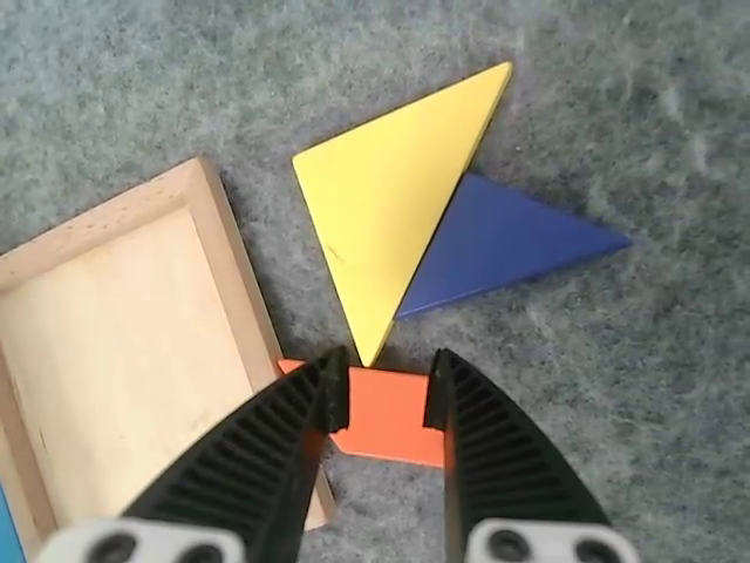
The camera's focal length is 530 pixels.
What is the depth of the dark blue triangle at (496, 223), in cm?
14.7
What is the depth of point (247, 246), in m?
0.178
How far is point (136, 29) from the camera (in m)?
0.186
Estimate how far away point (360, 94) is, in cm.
16.5
